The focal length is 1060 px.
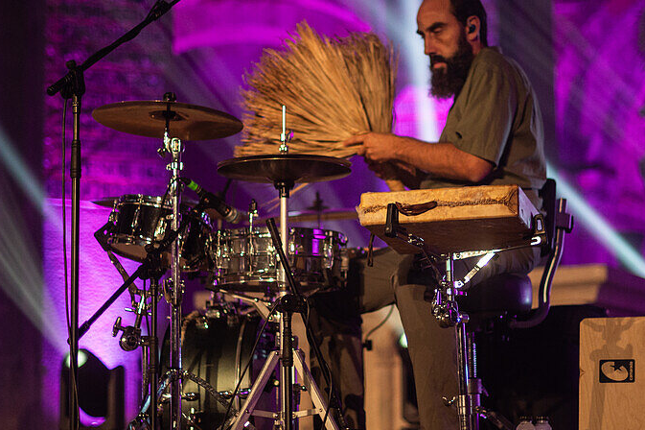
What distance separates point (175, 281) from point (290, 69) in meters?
1.13

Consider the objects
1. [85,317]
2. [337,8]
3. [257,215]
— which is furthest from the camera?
[337,8]

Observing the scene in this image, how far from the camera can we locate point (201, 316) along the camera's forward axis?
431cm

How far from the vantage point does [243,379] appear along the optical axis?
13.2 feet

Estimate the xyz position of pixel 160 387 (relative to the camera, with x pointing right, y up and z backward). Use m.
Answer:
(-0.57, -0.60, -3.70)

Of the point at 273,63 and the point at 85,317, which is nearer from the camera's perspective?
the point at 273,63

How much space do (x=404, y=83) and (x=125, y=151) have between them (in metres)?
2.90

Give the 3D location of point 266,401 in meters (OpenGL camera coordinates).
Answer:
(-0.28, -0.93, -5.29)

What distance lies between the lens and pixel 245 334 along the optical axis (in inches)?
167

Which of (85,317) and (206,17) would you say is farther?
(206,17)

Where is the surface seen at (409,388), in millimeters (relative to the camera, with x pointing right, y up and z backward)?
(465, -922, -5641)

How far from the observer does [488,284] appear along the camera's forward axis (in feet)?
11.7

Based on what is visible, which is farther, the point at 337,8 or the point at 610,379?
the point at 337,8

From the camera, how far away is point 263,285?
154 inches

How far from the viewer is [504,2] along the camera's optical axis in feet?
35.4

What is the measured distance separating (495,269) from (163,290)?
1.16 m

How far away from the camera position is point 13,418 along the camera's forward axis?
30.4 ft

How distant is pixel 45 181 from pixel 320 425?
246 inches

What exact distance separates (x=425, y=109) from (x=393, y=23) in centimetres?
119

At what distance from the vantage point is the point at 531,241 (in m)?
3.22

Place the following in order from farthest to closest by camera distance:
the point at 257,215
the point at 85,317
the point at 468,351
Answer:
the point at 85,317 > the point at 257,215 > the point at 468,351

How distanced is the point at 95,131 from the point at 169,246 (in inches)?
274

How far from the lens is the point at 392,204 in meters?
2.99
